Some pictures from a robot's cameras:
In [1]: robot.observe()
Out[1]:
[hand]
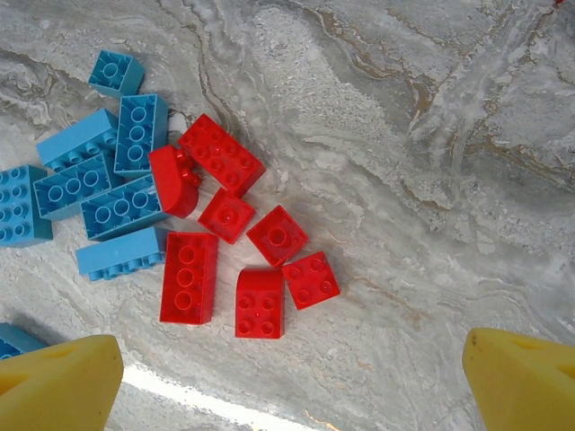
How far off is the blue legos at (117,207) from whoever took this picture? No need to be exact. 27 centimetres
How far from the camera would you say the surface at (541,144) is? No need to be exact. 25 centimetres
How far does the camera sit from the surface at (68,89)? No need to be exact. 32 centimetres
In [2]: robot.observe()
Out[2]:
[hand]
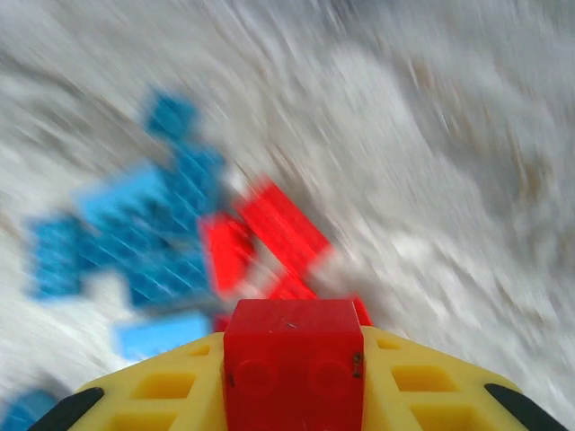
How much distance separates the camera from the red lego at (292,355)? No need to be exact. 7 centimetres
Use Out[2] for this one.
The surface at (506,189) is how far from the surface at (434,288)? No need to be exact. 8 centimetres
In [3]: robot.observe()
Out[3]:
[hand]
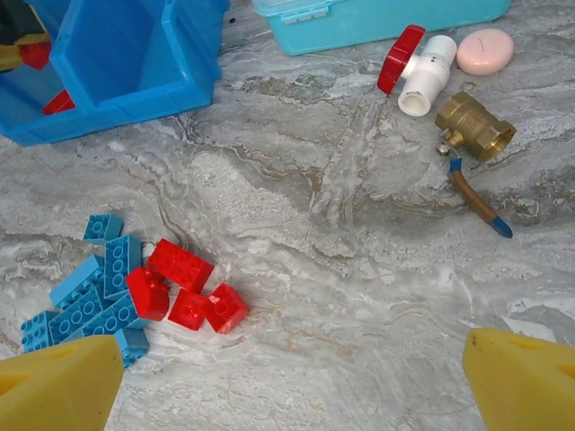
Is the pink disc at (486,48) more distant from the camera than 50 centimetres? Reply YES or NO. NO
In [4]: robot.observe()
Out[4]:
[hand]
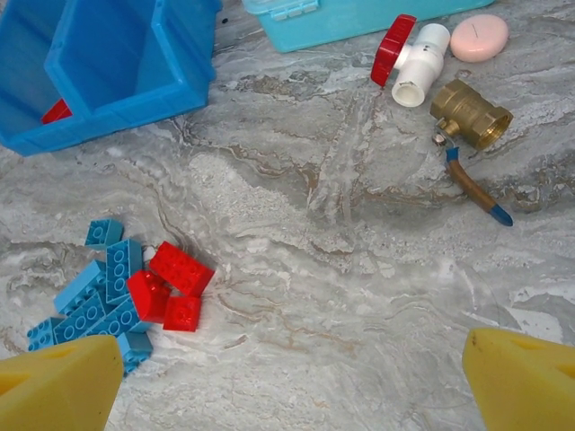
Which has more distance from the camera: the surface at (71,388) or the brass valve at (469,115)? the brass valve at (469,115)
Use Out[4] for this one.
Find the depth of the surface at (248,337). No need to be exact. 31 centimetres
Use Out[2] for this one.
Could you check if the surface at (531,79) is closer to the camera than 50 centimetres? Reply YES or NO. YES
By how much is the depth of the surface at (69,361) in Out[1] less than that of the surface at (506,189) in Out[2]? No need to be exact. 15 centimetres
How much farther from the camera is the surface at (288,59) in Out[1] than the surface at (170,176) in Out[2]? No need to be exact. 5 centimetres
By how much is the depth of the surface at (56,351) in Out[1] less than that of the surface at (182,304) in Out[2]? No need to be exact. 17 centimetres
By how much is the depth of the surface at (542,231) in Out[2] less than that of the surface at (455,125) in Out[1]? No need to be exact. 4 centimetres
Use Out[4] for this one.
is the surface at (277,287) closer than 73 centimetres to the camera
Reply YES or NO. YES
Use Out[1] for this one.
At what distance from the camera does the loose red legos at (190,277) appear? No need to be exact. 25 centimetres
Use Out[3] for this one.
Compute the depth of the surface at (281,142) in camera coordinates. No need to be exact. 39 centimetres
